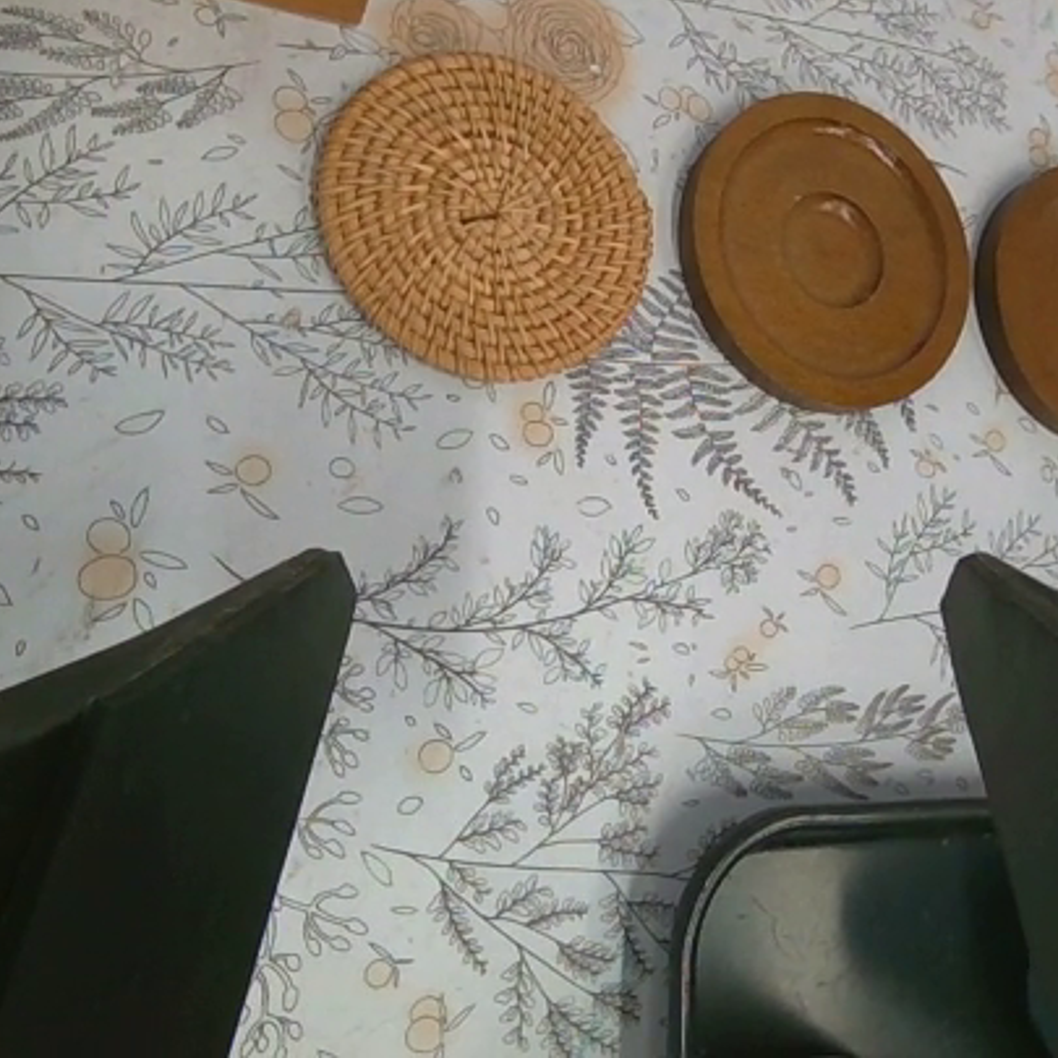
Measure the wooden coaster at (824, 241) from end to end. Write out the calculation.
Physical size: about 10.6 cm
Opposite edges: (785, 98), (863, 407)
Size in pixels = sqrt((863 - 785)^2 + (407 - 98)^2) = 319 px
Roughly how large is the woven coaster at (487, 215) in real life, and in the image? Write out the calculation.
Physical size: about 9.9 cm
Opposite edges: (359, 92), (608, 342)
Size in pixels = sqrt((608 - 359)^2 + (342 - 92)^2) = 353 px
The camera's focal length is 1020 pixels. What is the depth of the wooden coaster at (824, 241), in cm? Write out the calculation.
Distance = focal length * physical size / size in pixels = 1020 * 10.6 / 319 = 33.9 cm
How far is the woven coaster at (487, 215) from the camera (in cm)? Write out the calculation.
Distance = focal length * physical size / size in pixels = 1020 * 9.9 / 353 = 28.6 cm
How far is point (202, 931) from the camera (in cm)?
10.3
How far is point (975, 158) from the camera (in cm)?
38.6
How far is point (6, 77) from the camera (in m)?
0.253
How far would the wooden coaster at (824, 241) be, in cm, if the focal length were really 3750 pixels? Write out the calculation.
Distance = focal length * physical size / size in pixels = 3750 * 10.6 / 319 = 124.6 cm
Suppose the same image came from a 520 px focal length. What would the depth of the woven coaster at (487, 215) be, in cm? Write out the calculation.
Distance = focal length * physical size / size in pixels = 520 * 9.9 / 353 = 14.6 cm
